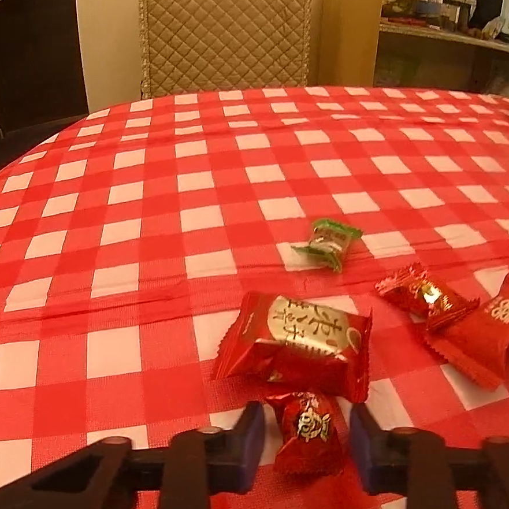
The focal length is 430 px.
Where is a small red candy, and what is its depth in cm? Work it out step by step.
Location: (312, 448)
Endpoints: (301, 392), (311, 474)
Span in pixels = √((311 - 301)² + (474 - 392)²) = 83 px
Physical span ≈ 3.1 cm
Depth = focal length · physical span / span in pixels = 430 · 3.1 / 83 = 16.1 cm
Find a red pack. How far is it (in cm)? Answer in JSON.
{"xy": [479, 344], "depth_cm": 18.9}
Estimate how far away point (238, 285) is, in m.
0.230
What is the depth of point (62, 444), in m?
0.156
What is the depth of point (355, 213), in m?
0.292
